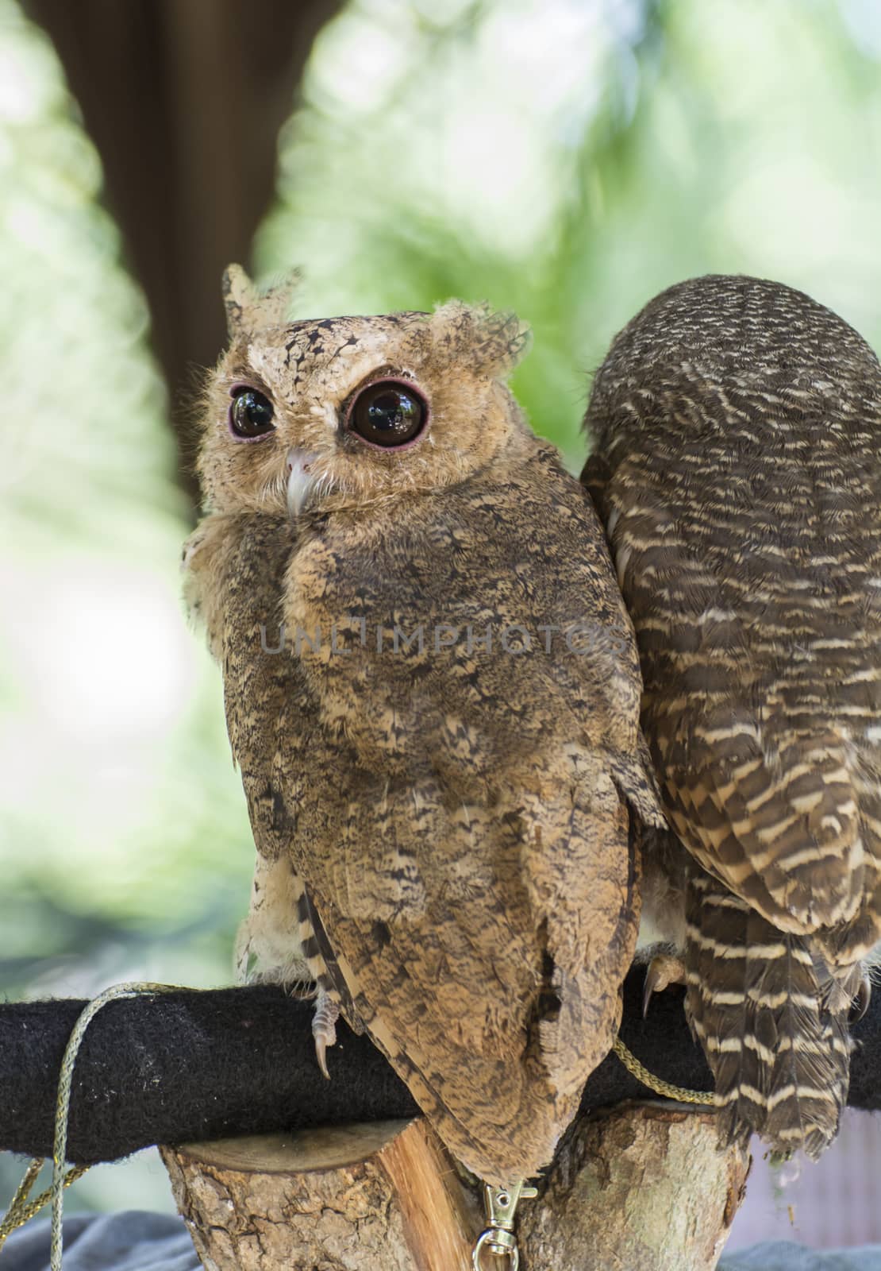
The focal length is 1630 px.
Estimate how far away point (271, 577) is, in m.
0.41
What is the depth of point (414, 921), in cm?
37.8
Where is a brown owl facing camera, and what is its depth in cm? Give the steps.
Location: (427, 705)
Edge pixels: (338, 318), (522, 1176)
Size in pixels = √((522 - 338)² + (1176 - 318)²) = 878 px
Real size ≈ 21.0 cm
Distance from the camera = focal length × real size / size in pixels = 1630 × 21.0 / 878 = 39.0 cm
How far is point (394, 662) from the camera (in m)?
0.39
